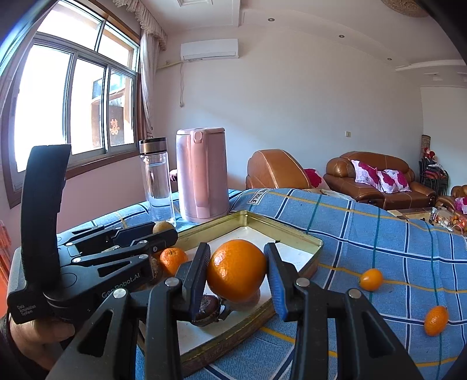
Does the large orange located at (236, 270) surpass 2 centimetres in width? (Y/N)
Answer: Y.
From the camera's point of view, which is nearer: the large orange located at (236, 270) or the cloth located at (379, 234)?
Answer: large orange
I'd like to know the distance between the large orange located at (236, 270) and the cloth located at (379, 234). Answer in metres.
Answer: 0.35
